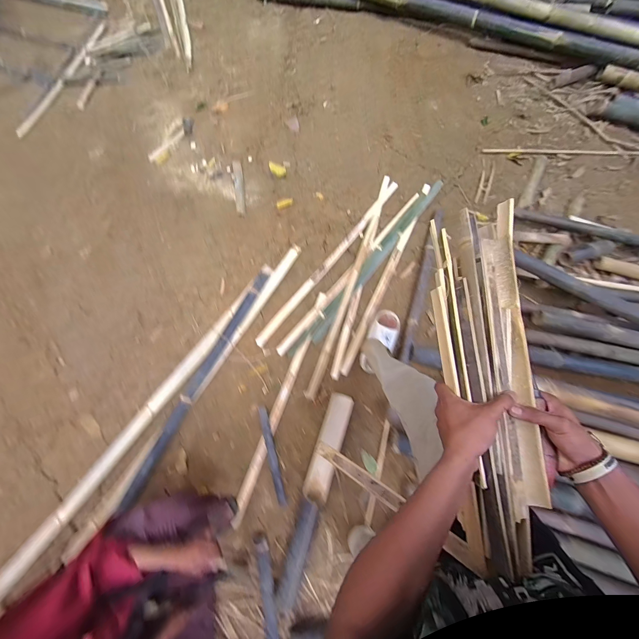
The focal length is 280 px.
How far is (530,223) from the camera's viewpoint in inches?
52.54

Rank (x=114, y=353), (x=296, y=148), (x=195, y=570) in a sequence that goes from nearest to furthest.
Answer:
1. (x=195, y=570)
2. (x=114, y=353)
3. (x=296, y=148)

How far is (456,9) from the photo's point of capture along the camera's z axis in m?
1.65

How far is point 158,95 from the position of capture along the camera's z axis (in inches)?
63.44

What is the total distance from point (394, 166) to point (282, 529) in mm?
1781

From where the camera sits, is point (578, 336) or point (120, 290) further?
point (120, 290)

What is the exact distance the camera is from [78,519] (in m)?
1.16

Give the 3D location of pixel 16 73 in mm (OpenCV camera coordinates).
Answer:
(-1816, -1477, 1669)

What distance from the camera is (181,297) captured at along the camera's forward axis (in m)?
1.31

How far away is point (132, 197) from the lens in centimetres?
141.5

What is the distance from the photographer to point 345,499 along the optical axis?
3.750ft

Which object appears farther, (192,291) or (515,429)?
(192,291)

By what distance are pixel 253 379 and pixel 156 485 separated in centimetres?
59.2

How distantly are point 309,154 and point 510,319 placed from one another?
4.636ft

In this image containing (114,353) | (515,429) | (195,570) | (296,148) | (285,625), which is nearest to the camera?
(515,429)

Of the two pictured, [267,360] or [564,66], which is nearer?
[267,360]

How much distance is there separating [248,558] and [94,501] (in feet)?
2.27

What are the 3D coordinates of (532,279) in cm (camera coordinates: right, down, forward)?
(94.6, -18.0, 123.5)

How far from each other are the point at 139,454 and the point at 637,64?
3166 mm

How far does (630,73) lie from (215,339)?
254.1 centimetres

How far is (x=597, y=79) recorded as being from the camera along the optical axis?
1.54m

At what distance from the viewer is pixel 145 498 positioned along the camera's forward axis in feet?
3.79

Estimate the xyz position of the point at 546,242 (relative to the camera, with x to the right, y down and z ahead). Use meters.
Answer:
(1.064, -0.358, 1.301)
